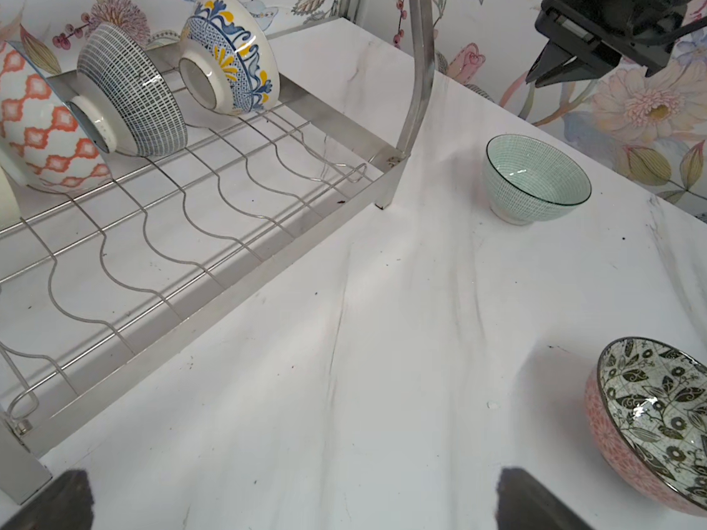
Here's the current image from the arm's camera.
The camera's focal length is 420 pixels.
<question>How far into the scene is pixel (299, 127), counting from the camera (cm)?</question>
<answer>Pixel (299, 127) appears at a camera distance of 51.4 cm.</answer>
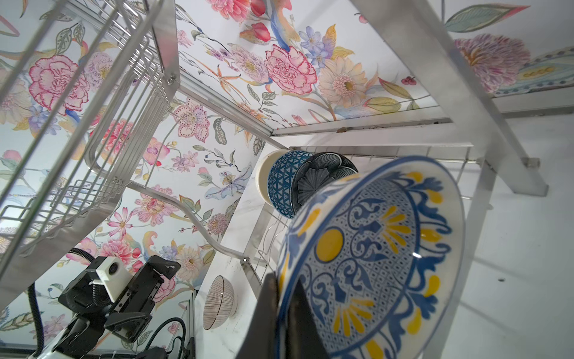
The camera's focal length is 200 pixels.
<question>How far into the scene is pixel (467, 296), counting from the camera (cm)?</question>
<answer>Pixel (467, 296) appears at a camera distance of 19.2 cm.</answer>
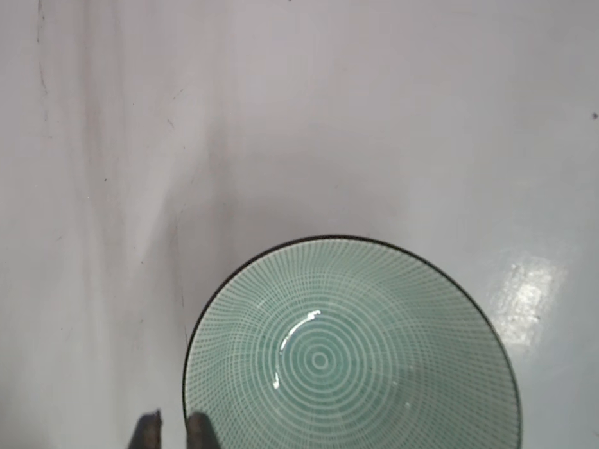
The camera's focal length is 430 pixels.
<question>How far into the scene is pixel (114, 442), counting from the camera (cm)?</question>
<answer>Pixel (114, 442) appears at a camera distance of 21.7 cm.</answer>
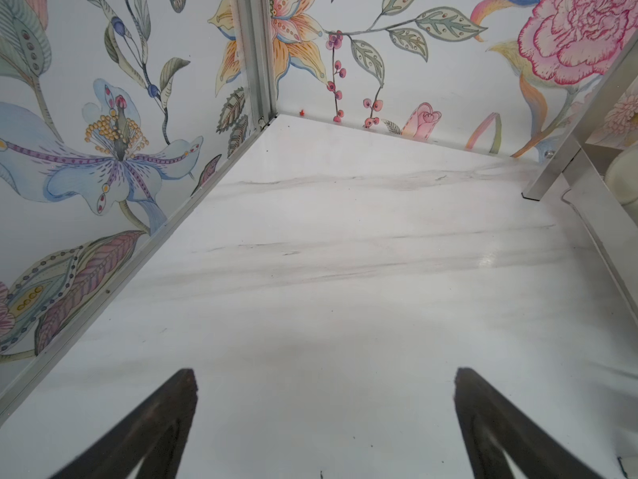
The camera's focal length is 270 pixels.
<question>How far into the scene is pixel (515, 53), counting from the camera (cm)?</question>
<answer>Pixel (515, 53) appears at a camera distance of 35.1 cm.</answer>
